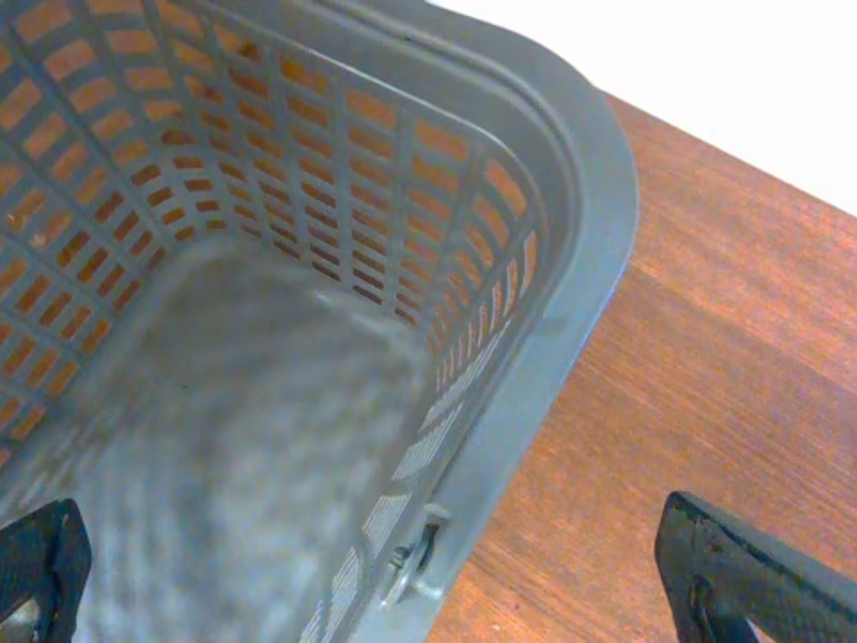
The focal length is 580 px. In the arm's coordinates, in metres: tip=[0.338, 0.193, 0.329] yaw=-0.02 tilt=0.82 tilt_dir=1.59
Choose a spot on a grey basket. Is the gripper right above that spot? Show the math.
Grey basket: at (218, 234)
Spot straight below the gripper: (382, 535)
Error right in the picture ≈ -0.139 m
Error up in the picture ≈ 0.229 m
Picture right, in the arm's axes = (cos(yaw), sin(yaw)) = (cos(-0.02), sin(-0.02)) = (1.000, -0.020)
Picture up, in the arm's axes = (-sin(yaw), cos(yaw)) = (0.020, 1.000)
Move = error right × picture right + error up × picture up = -0.139 × (1.000, -0.020) + 0.229 × (0.020, 1.000) = (-0.134, 0.232) m
Target = tip + move = (0.338, 0.193) + (-0.134, 0.232) = (0.204, 0.425) m
Length of the move = √((-0.134)² + 0.232²) = 0.268 m
Lined up (within 0.02 m)? 0.268 ≥ 0.02, so no
